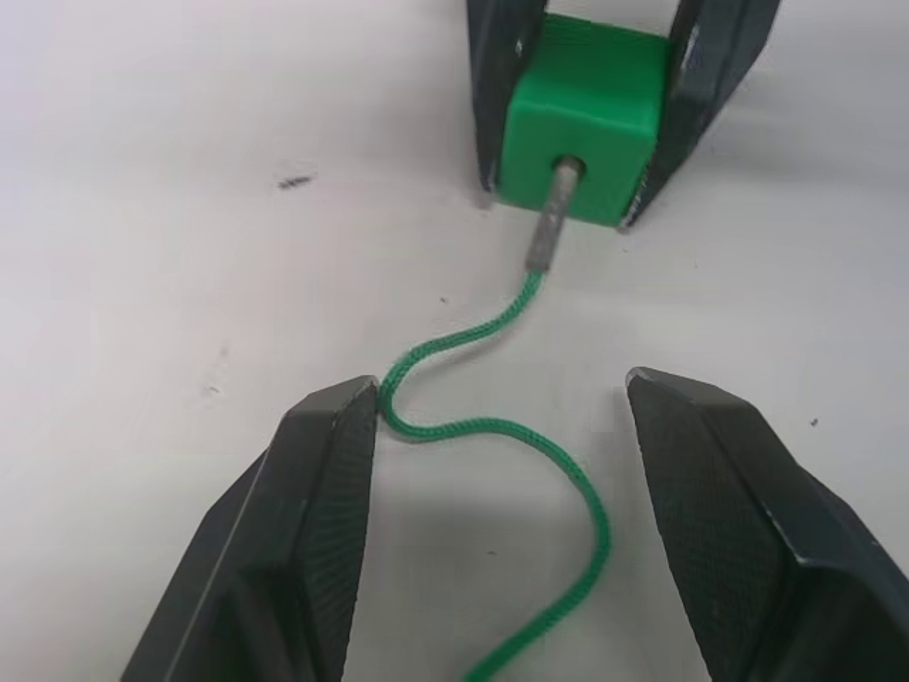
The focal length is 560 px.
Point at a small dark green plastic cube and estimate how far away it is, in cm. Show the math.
Position in the image: (588, 95)
Endpoints: (510, 104), (657, 136)
Span in pixels = sqrt((657 - 510)^2 + (136 - 104)^2) = 150 px
Physical span: about 2.8 cm
Depth = focal length * physical span / span in pixels = 560 * 2.8 / 150 = 10.5 cm
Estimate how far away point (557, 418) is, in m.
0.107
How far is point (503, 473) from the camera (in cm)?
10.3
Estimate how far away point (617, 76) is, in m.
0.106
